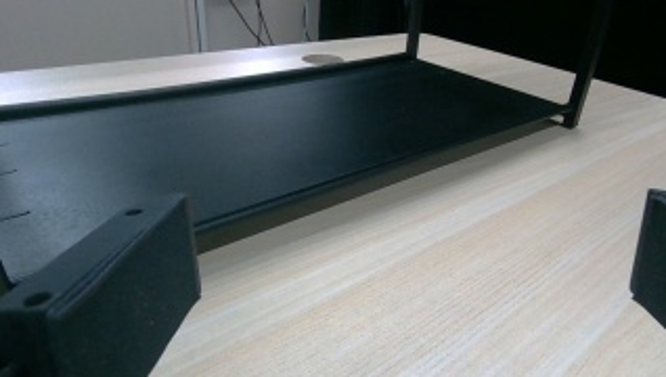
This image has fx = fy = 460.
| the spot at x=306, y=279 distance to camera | 7.6 in |
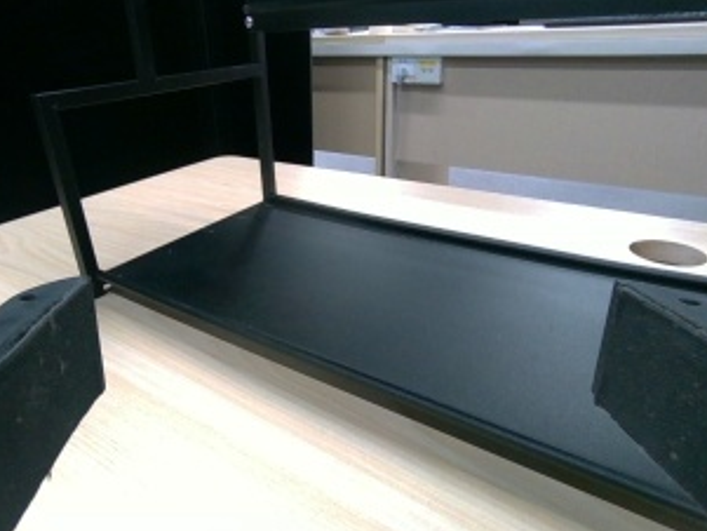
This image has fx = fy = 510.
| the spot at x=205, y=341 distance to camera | 11.8 in |
